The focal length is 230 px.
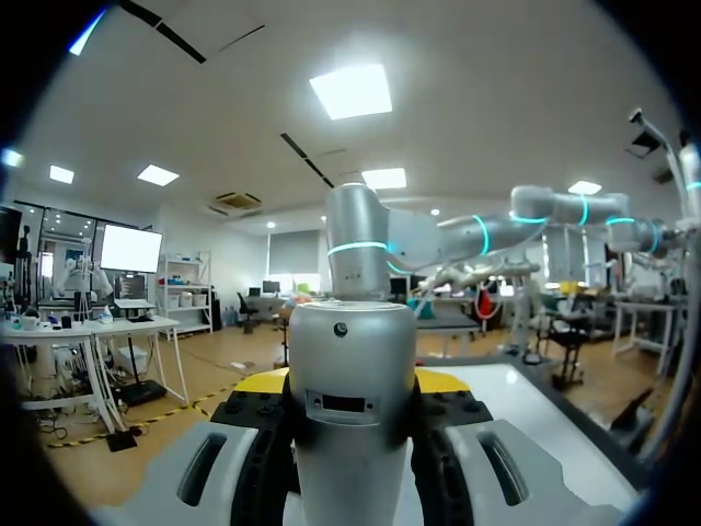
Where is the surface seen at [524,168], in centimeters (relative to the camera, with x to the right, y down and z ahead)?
(240.4, -146.6, 243.4)

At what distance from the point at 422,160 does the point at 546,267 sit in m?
3.481

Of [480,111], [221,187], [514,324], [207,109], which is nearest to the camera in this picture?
[207,109]

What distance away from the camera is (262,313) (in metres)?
5.149

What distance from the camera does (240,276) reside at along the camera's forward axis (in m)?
5.167

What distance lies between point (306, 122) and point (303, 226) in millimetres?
3399

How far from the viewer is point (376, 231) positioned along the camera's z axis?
1.187 feet

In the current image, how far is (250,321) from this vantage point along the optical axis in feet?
15.252

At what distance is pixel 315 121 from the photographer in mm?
1950

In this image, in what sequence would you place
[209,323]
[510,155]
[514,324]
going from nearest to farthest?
1. [514,324]
2. [510,155]
3. [209,323]

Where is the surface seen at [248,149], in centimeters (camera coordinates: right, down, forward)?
(-129.2, -145.3, 229.4)

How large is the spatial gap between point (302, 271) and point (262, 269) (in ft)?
4.137

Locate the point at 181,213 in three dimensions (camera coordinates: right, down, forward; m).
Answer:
(-3.630, -1.198, 3.720)

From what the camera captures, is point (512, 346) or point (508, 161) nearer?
point (512, 346)

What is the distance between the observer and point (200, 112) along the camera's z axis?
1.462 metres

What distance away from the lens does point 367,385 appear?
0.231 feet

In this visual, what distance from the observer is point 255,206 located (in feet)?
13.762

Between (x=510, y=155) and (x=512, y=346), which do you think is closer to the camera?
(x=512, y=346)

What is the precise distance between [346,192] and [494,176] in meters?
3.534

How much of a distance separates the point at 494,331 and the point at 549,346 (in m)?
2.142

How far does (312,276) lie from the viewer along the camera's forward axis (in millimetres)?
5334

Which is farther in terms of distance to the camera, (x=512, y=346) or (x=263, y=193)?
(x=263, y=193)

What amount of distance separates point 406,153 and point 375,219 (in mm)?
2680
